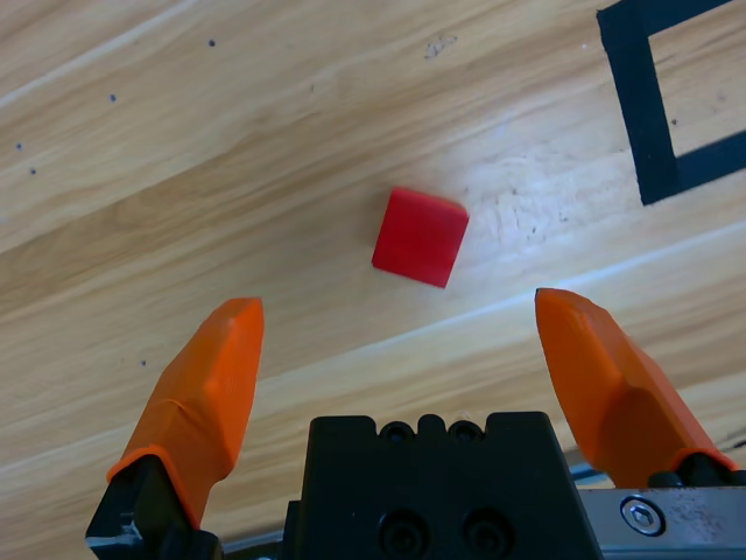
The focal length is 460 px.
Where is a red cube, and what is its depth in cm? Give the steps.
Pixel: (420, 237)
Edges: (382, 225), (460, 248)
Size in the image = √((460 - 382)² + (248 - 225)²) = 81 px
Physical size ≈ 4.0 cm
Depth = focal length · physical size / size in the image = 460 · 4.0 / 81 = 22.7 cm
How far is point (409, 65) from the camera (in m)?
0.240
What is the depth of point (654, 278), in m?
0.262
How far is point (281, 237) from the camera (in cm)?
27.4
